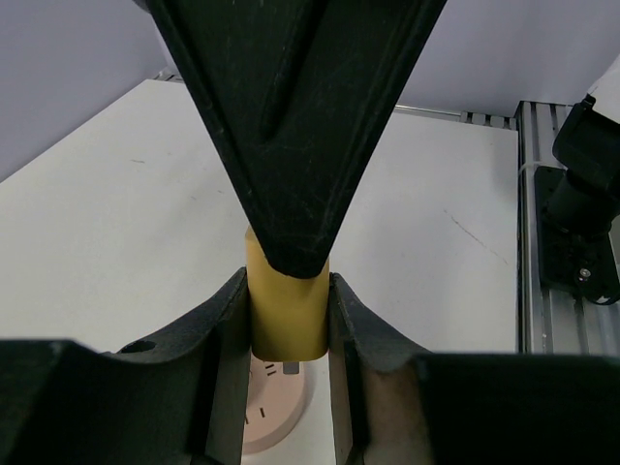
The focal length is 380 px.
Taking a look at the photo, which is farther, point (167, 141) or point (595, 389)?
point (167, 141)

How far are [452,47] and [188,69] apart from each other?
65.3 centimetres

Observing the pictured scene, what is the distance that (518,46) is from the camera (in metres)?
0.581

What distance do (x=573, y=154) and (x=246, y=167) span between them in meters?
0.379

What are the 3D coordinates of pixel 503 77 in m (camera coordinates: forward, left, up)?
(0.620, -0.321, 0.259)

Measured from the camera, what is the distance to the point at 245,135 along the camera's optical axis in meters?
0.086

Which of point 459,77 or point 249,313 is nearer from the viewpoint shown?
point 249,313

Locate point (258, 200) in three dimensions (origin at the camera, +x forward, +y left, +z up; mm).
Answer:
(91, 12, 8)

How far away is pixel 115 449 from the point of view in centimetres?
4.3

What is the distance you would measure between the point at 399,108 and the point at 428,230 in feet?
1.030

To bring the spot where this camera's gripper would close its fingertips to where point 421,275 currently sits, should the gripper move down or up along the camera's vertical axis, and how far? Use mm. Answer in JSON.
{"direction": "down", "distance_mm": 26}

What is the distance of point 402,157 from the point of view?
0.550 meters

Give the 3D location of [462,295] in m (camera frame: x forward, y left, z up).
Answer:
(0.386, -0.157, -0.062)

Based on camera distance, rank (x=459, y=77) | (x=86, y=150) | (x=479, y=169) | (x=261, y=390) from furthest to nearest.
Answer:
(x=459, y=77) → (x=86, y=150) → (x=479, y=169) → (x=261, y=390)

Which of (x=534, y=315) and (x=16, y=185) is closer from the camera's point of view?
(x=534, y=315)

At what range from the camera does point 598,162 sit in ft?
1.100

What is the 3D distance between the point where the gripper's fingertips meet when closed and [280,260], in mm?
55

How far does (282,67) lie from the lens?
80mm

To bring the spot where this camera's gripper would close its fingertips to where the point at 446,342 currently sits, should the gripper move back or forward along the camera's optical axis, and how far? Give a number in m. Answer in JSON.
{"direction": "forward", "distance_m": 0.203}

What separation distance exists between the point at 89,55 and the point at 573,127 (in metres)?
0.718

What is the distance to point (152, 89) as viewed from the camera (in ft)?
2.405

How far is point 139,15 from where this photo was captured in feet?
2.378

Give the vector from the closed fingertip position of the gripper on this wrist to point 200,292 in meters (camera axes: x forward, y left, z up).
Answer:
(0.255, 0.110, -0.043)

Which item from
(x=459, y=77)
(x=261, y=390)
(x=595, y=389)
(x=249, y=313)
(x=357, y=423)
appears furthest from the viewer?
(x=459, y=77)

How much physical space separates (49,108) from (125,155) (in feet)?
0.501

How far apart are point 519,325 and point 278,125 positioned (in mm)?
366

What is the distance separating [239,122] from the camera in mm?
85
